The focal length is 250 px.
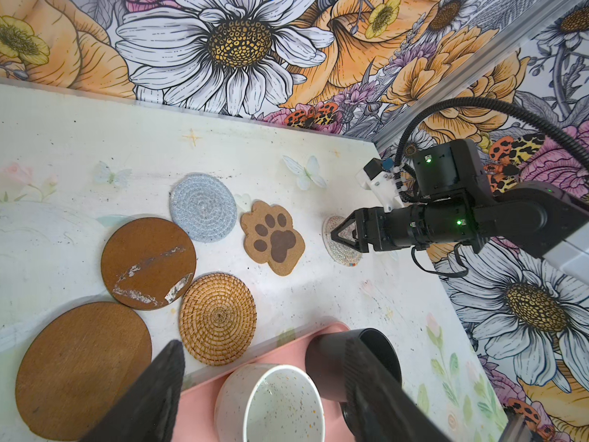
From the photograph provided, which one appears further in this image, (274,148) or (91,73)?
(274,148)

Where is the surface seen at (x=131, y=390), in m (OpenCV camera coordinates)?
(-0.046, 0.045, 0.066)

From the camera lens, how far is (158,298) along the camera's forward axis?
0.283 m

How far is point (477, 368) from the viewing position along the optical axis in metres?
0.632

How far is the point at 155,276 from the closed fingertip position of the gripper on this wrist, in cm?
25.2

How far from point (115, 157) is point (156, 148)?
0.061 m

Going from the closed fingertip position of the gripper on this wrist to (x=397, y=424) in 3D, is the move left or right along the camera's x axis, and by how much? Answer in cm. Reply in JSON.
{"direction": "right", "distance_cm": 3.8}

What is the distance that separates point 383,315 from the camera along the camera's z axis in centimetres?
51.7

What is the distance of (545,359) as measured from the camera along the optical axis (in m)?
0.625

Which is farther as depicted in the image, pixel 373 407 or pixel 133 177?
pixel 133 177

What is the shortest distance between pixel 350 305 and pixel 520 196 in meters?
0.282

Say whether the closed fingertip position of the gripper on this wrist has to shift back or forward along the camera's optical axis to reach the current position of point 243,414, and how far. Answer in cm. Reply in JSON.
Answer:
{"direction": "forward", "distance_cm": 12.4}

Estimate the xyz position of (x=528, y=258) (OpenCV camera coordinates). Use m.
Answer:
(0.516, 0.077, 0.624)

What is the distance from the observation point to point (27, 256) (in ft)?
0.756

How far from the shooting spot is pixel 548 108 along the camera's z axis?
0.583 meters

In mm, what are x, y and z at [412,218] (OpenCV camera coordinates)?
(171, -5, 389)

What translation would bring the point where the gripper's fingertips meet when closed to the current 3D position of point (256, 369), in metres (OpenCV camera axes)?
(-0.029, 0.098, 0.168)

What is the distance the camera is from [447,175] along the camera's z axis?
34.9cm

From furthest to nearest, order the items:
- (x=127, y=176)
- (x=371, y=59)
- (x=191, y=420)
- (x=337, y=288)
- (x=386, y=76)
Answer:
(x=386, y=76) > (x=371, y=59) > (x=337, y=288) > (x=127, y=176) > (x=191, y=420)

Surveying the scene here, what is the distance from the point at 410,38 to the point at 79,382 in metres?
0.711

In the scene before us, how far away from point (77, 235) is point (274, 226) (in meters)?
0.278

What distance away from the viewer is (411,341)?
536 millimetres

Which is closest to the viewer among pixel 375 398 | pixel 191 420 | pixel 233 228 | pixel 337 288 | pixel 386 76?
pixel 375 398

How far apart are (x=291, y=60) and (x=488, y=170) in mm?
546

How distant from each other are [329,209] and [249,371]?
0.354m

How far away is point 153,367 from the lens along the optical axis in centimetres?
7.5

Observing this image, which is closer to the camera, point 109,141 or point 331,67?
point 109,141
